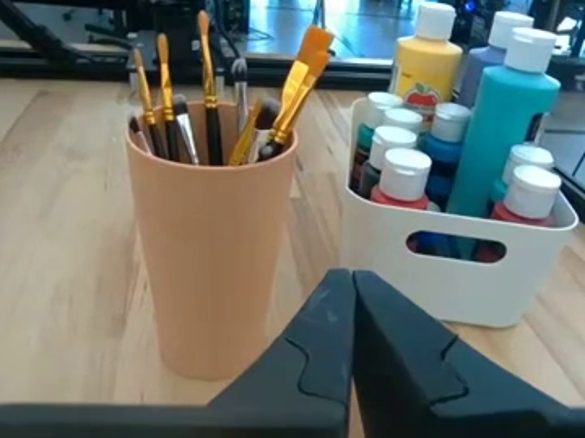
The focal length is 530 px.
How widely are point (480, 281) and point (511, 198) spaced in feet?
0.172

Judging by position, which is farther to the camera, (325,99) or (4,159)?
(325,99)

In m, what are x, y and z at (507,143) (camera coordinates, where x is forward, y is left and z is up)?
(0.341, -0.141, 0.049)

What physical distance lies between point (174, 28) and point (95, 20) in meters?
0.462

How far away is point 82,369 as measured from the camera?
0.281m

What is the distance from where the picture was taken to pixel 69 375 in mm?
277

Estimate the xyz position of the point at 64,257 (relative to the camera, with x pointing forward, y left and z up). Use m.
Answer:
(0.363, 0.156, -0.026)

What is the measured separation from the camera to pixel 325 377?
0.207 feet

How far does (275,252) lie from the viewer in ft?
0.841

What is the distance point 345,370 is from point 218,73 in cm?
66.3

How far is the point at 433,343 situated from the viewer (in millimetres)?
72

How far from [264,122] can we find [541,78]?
0.642ft

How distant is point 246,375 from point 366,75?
2.404ft

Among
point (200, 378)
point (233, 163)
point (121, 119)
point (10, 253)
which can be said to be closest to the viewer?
point (233, 163)

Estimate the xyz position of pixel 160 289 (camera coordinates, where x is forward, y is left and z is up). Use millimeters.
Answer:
(255, 64, -34)

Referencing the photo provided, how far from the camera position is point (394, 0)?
5.535m

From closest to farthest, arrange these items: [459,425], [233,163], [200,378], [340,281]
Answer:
[459,425] < [340,281] < [233,163] < [200,378]

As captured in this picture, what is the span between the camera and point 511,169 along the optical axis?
326 mm

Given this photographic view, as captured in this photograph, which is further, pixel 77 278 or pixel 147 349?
pixel 77 278

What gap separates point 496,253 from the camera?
12.02 inches

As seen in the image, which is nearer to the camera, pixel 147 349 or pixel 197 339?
pixel 197 339

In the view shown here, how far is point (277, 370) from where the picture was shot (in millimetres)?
64

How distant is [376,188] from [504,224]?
0.076 metres
